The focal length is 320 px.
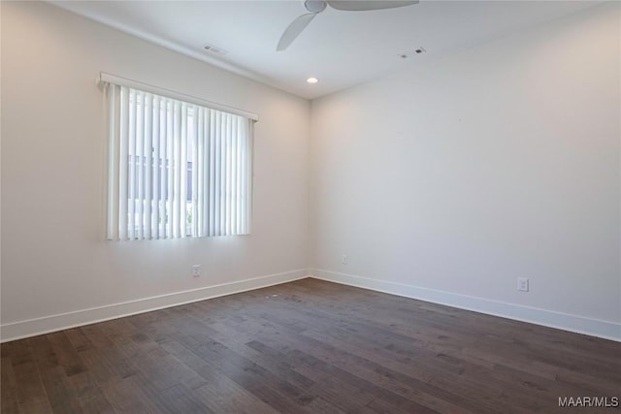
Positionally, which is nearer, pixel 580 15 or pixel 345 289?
pixel 580 15

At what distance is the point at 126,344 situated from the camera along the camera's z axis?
244 centimetres

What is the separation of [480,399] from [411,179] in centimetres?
257

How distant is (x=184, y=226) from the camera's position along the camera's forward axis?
3.49m

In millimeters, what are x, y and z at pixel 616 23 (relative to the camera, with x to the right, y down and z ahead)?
(2546, -1525, 2627)

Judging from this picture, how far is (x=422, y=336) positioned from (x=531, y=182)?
181 cm

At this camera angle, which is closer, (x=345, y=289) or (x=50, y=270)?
(x=50, y=270)

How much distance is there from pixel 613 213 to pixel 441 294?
67.1 inches

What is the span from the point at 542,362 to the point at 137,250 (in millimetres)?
3590

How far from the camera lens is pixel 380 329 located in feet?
9.20

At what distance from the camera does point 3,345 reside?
94.8 inches

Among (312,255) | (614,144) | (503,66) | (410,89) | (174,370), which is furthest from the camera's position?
(312,255)

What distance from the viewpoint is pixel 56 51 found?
2748mm

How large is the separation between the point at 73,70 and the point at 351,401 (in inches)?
136

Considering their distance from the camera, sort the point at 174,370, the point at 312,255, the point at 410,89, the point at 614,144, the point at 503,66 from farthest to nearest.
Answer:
the point at 312,255 > the point at 410,89 > the point at 503,66 > the point at 614,144 > the point at 174,370

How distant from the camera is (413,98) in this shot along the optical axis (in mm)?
3883

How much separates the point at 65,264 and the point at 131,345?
1.03 metres

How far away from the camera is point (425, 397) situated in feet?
5.82

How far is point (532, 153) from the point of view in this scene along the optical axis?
302 centimetres

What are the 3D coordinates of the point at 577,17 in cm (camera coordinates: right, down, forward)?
(237, -168, 280)

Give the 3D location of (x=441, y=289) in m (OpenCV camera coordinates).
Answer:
(1.49, 0.94, 3.61)

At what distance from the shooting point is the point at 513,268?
10.2 feet

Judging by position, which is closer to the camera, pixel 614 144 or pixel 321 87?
pixel 614 144
